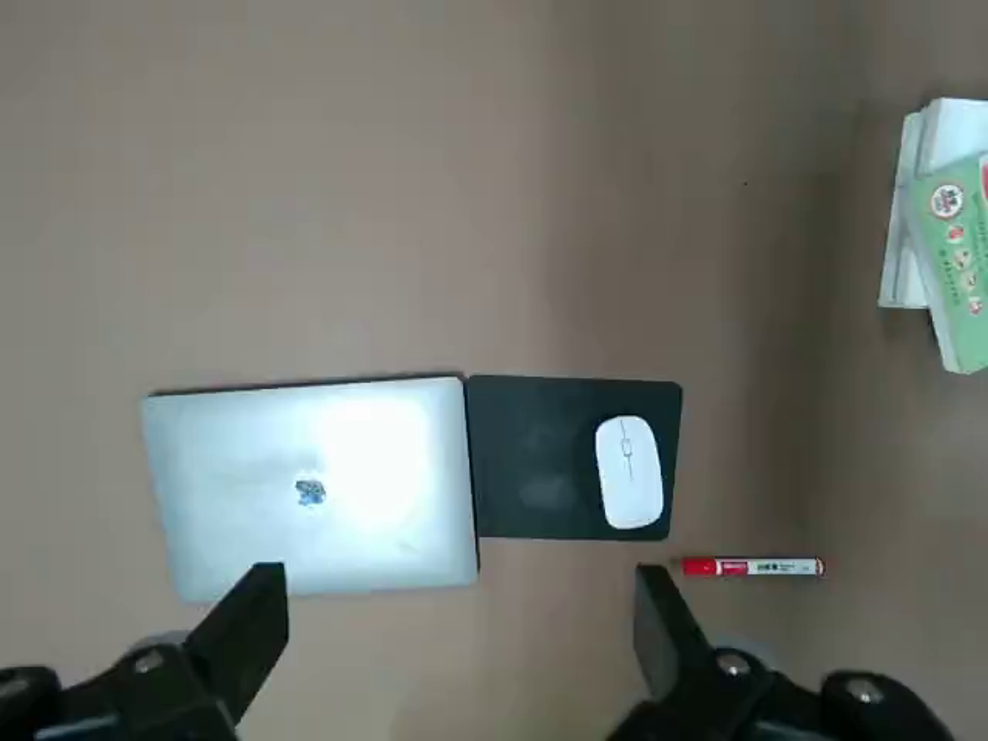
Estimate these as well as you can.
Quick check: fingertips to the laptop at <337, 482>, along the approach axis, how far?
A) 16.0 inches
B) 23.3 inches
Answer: A) 16.0 inches
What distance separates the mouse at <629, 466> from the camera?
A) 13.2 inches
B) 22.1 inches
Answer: B) 22.1 inches
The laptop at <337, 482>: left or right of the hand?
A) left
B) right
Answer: A) left
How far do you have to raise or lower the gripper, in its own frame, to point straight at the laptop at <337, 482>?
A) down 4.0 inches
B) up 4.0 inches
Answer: A) down 4.0 inches
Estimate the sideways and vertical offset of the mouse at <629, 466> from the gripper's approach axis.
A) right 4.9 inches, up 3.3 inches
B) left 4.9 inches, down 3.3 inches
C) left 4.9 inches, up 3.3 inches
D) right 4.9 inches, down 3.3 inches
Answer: D) right 4.9 inches, down 3.3 inches
